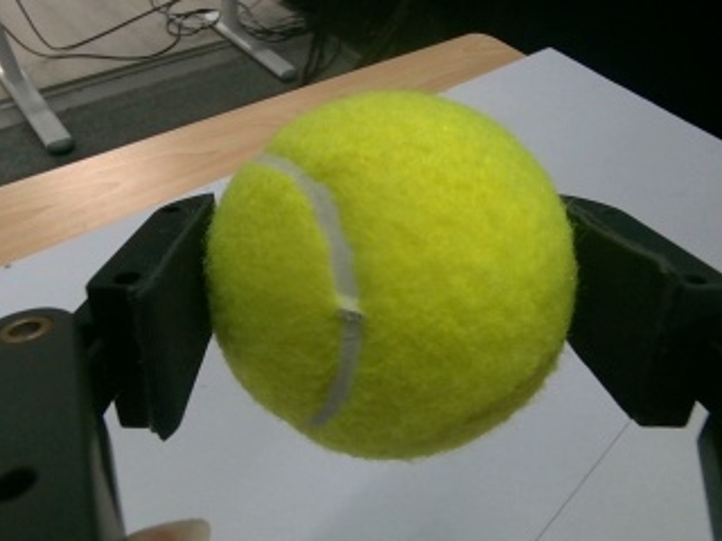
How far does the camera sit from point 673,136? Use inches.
About 19.8 inches.
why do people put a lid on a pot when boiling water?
it keeps the heat in so the water boils faster.
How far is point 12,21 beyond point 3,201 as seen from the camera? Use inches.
About 57.7 inches.
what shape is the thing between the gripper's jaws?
it's round, like a sphere.
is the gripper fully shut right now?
no, its jaws are apart with a ball between them.
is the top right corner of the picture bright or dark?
it's very dark, almost black.
